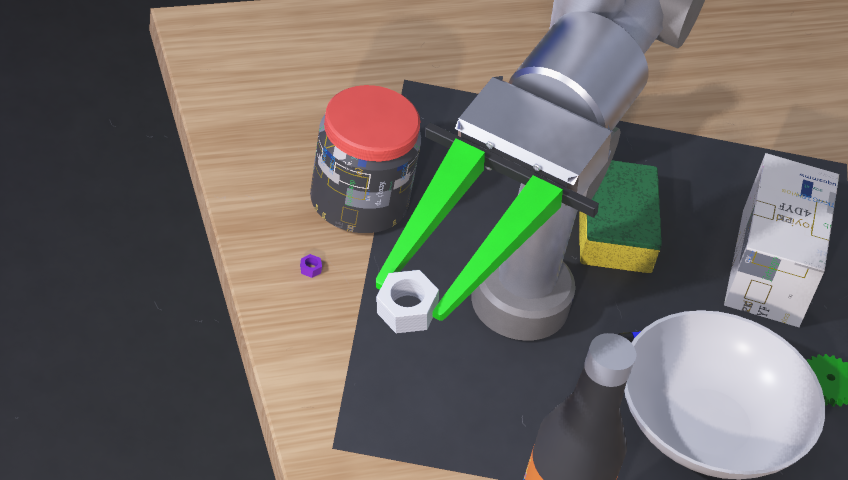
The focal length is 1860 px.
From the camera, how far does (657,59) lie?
1741 mm

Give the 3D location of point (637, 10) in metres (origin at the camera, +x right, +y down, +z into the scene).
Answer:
(0.140, -0.150, 1.220)

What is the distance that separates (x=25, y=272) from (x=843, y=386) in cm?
146.0

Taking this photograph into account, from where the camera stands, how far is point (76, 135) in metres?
2.834

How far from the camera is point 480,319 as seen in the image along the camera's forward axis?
1.483 metres

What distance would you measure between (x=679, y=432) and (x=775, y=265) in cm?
16.3

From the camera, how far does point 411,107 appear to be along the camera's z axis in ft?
4.921

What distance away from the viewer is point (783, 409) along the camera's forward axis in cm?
145.0

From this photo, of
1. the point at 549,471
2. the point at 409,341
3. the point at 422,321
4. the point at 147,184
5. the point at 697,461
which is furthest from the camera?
the point at 147,184

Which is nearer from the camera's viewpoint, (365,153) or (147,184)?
(365,153)

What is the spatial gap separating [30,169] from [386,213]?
54.13 inches

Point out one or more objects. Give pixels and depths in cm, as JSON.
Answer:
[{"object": "bottle", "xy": [587, 419], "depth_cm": 120.5}, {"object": "gear", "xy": [831, 378], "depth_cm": 149.6}]

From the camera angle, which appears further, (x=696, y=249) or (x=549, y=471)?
(x=696, y=249)

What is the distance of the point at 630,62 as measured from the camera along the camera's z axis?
119.0 centimetres

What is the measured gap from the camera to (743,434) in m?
1.442

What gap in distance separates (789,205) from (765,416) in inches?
7.24

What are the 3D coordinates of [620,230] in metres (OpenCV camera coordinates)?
(0.161, -0.008, 1.529)

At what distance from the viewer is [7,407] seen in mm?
2472
